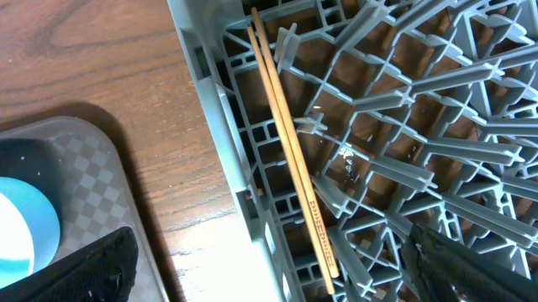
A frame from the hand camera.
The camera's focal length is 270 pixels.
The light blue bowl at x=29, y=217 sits 22.7cm from the gripper's fingertips.
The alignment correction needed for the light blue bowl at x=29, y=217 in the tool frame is 19.1cm left and 6.9cm down.
